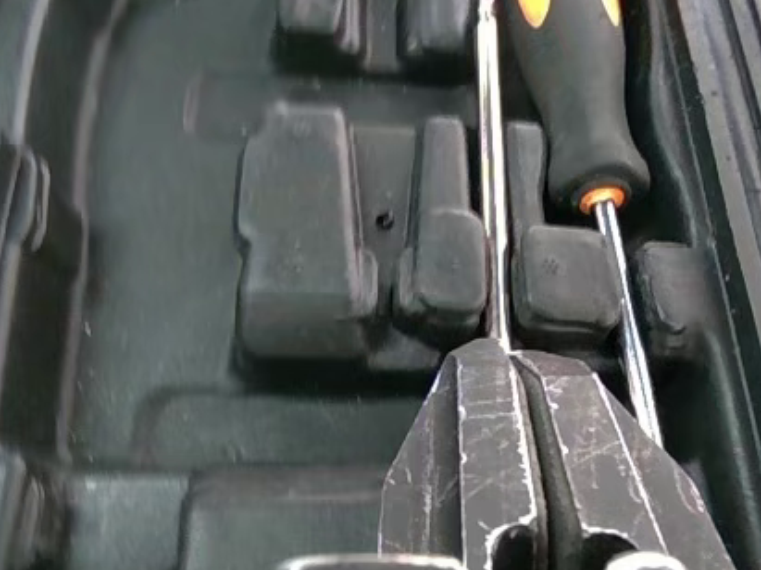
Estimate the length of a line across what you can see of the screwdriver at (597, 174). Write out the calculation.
Real size ≈ 1.9 cm
Edge pixels: (548, 184), (644, 165)
Size in pixels = sqrt((644 - 548)^2 + (184 - 165)^2) = 98 px
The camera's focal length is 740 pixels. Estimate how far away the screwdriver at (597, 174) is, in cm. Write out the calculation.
Depth = focal length * real size / size in pixels = 740 * 1.9 / 98 = 14.3 cm
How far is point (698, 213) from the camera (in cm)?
13.9
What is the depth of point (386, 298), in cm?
12.8
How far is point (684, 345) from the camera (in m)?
0.13
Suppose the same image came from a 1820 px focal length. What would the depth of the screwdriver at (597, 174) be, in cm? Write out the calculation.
Depth = focal length * real size / size in pixels = 1820 * 1.9 / 98 = 35.3 cm
